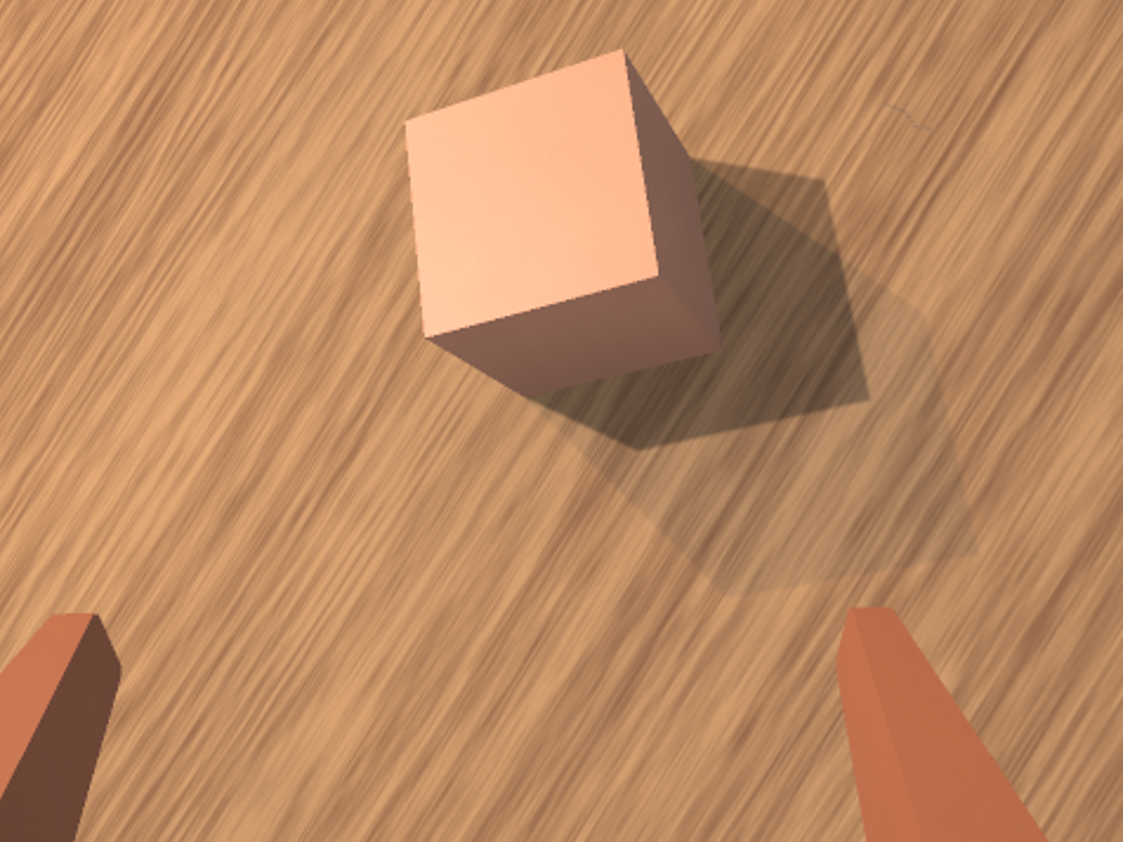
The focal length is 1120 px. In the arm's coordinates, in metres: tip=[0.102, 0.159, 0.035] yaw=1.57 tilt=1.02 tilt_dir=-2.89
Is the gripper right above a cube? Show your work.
Cube: pixel (560, 229)
Spot straight below the gripper: (688, 658)
Gap right in the image ~ -0.008 m
Gap up in the image ~ 0.067 m
Image right, in the arm's axes = (cos(yaw), sin(yaw)) = (cos(1.57), sin(1.57)) = (0.001, 1.000)
Image up, in the arm's axes = (-sin(yaw), cos(yaw)) = (-1.000, 0.001)
Move = gap right * image right + gap up * image up = -0.008 * (0.001, 1.000) + 0.067 * (-1.000, 0.001) = (-0.067, -0.008) m
New position = tip + move = (0.102, 0.159) + (-0.067, -0.008) = (0.035, 0.151) m
Length of the move = sqrt((-0.067)**2 + (-0.008)**2) = 0.067 m
Lined up (within 0.02 m)? 0.067 >= 0.02, so no
